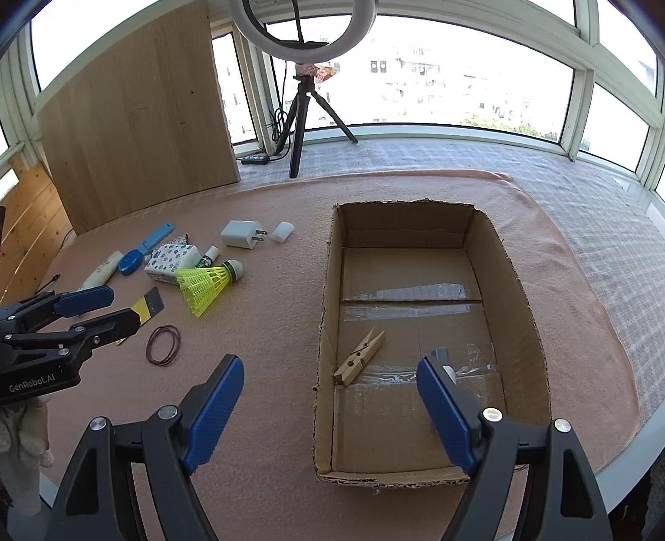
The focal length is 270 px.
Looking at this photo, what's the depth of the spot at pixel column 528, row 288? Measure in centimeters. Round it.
26 centimeters
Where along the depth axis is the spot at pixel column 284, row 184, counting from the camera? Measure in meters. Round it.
0.45 meters
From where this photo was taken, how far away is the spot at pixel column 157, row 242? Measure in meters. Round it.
0.39 meters
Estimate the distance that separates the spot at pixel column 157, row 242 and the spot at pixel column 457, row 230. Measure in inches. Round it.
18 inches
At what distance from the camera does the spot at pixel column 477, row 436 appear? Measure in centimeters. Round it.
6 centimeters
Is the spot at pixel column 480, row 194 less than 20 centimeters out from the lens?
No
